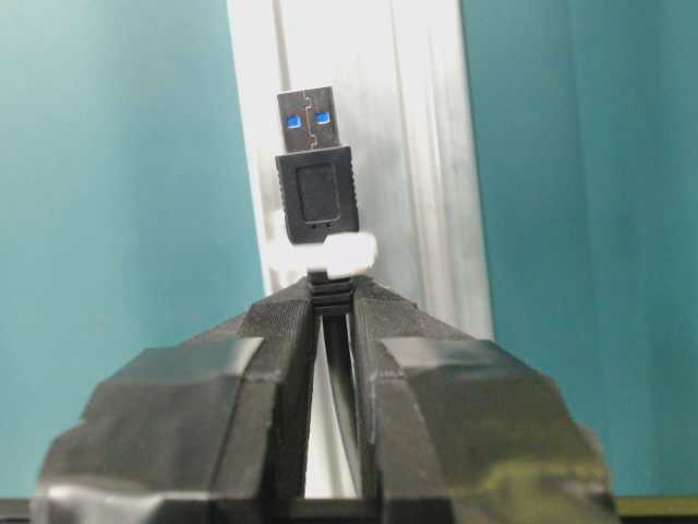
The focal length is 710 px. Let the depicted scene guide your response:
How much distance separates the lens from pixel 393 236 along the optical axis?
0.664 feet

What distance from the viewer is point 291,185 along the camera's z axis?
148mm

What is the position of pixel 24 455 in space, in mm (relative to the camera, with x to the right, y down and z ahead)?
(-93, 53, 205)

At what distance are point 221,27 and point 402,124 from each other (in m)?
0.059

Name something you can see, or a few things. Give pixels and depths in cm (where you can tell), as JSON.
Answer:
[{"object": "long silver aluminium rail", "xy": [426, 164], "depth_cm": 20.3}, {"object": "thin black USB cable", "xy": [315, 192]}]

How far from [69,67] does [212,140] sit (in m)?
0.044

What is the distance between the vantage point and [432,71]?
204 mm

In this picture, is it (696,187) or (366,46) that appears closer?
(366,46)

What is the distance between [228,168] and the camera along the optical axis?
0.207m

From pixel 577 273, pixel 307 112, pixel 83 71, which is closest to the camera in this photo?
pixel 307 112

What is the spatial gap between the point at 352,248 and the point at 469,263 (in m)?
0.061

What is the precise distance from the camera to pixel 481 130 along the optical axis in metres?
0.217

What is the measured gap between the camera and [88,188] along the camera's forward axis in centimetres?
20.3

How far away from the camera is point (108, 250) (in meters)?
0.205

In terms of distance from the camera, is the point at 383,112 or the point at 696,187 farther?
the point at 696,187

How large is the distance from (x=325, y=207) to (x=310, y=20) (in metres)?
0.077

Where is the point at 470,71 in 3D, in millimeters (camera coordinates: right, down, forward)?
(38, -61, 215)

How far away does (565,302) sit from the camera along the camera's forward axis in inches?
8.84
